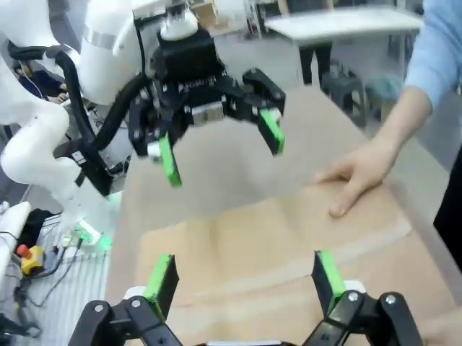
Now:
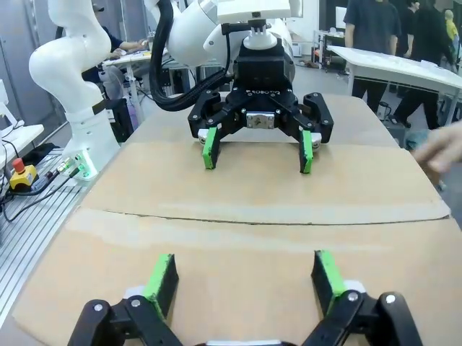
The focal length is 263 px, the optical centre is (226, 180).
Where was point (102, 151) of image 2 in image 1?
[97, 214]
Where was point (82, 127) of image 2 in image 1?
[72, 202]
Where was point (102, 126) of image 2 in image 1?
[88, 192]
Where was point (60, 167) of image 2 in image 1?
[65, 242]
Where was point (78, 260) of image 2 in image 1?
out of view
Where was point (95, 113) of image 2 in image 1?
[79, 185]
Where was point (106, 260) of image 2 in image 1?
out of view
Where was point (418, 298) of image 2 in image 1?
hidden
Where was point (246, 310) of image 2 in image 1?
out of view
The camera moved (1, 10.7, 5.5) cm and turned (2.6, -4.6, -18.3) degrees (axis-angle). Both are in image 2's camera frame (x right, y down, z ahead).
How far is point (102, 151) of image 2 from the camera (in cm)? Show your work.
In image 1: (97, 214)
Lens distortion: too large to triangulate
Depth by eye ≈ 74.7 cm
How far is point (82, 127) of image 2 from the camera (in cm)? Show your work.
In image 1: (72, 202)
Lens distortion: too large to triangulate
Depth by eye ≈ 67.9 cm
